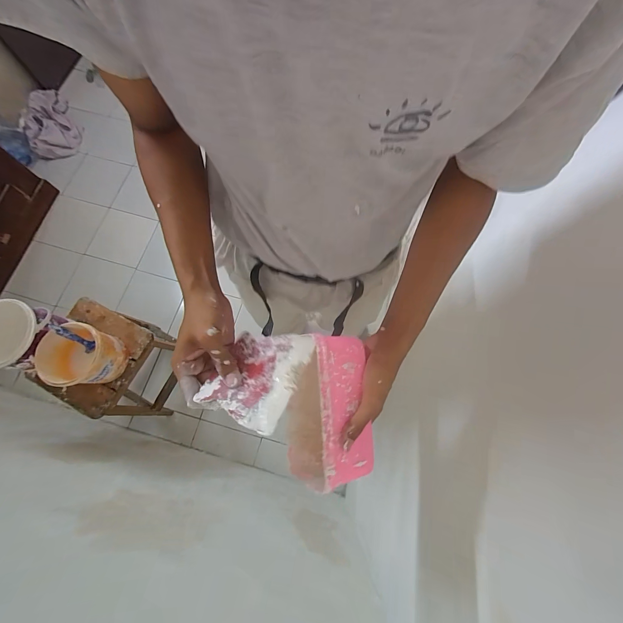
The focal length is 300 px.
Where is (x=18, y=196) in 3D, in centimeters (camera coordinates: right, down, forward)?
(-147.8, -58.0, 149.9)

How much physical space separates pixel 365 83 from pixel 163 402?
4.384 feet

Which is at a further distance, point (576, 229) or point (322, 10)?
point (576, 229)

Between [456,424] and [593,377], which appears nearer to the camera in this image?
[593,377]

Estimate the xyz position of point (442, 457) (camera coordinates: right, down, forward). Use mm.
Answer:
(243, 270, 550)

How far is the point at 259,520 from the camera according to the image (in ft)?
2.60

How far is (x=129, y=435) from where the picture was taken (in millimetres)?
1287

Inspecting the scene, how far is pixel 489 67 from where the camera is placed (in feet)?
0.63

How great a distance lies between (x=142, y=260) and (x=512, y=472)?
1.73 metres

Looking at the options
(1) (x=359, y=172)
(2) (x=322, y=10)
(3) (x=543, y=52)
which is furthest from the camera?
(1) (x=359, y=172)

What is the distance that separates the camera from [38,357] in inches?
29.70

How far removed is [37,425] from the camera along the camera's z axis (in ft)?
3.56

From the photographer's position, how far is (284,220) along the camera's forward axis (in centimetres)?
35.4

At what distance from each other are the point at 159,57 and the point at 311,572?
968mm

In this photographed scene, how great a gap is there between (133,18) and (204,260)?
233 mm

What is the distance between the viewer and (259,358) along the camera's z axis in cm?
35.5

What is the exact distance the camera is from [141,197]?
1.80 m

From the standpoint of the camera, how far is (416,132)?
0.24m

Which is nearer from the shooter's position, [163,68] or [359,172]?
[163,68]

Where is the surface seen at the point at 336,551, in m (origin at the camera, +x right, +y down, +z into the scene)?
(0.065, 0.616, 0.762)

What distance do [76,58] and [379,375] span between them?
110.37 inches

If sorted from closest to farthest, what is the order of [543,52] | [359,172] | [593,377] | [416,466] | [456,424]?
[543,52] < [359,172] < [593,377] < [456,424] < [416,466]

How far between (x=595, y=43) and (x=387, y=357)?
298 mm
